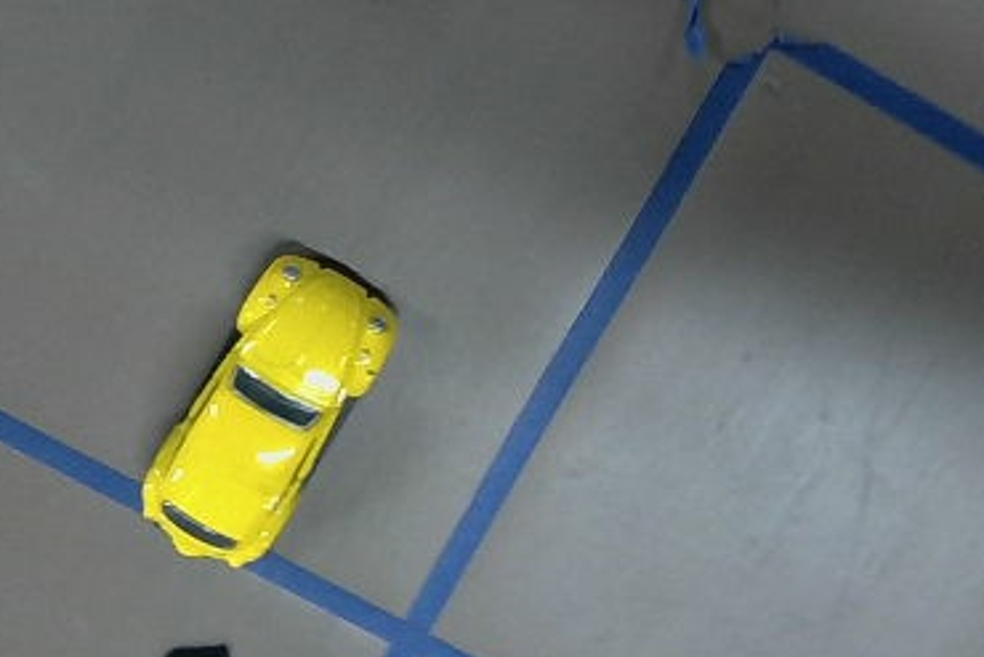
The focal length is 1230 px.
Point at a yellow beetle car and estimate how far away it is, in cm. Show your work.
Pixel: (315, 333)
Edges: (181, 549), (349, 277)
Apparent size = √((349 - 181)² + (549 - 277)²) = 320 px
Physical size ≈ 9.9 cm
Depth = focal length × physical size / apparent size = 1230 × 9.9 / 320 = 38.1 cm
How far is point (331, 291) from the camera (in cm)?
37.1
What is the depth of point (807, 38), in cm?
37.1
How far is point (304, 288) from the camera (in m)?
0.371
